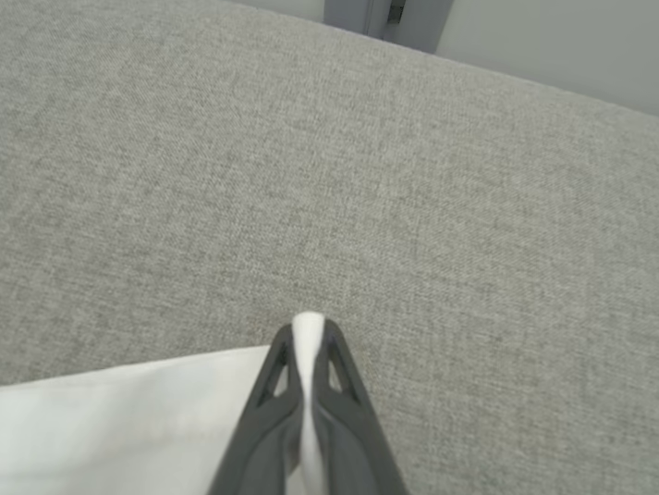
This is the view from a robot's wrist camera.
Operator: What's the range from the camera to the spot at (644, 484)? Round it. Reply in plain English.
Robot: 13 cm from the camera.
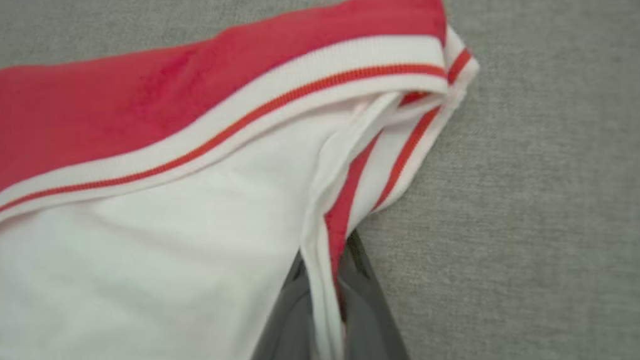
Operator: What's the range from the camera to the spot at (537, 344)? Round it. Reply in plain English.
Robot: 8 cm from the camera.
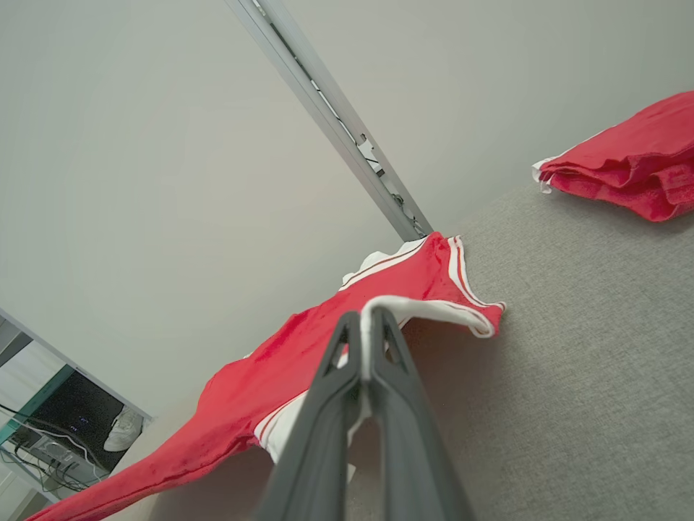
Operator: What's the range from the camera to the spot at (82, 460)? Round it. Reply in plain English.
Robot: 128 cm from the camera.
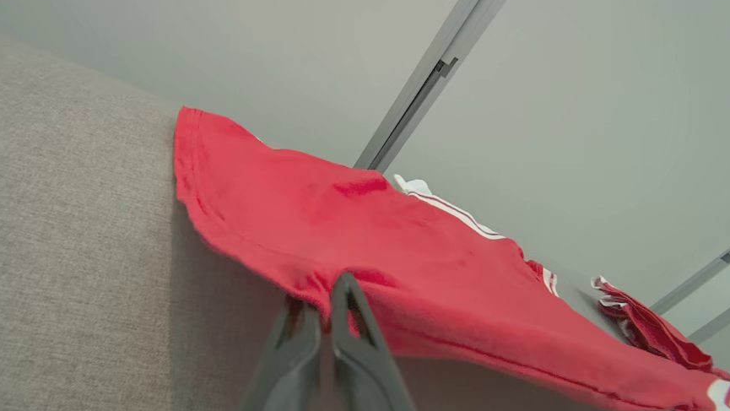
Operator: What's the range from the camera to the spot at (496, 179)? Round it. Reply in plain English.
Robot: 85 cm from the camera.
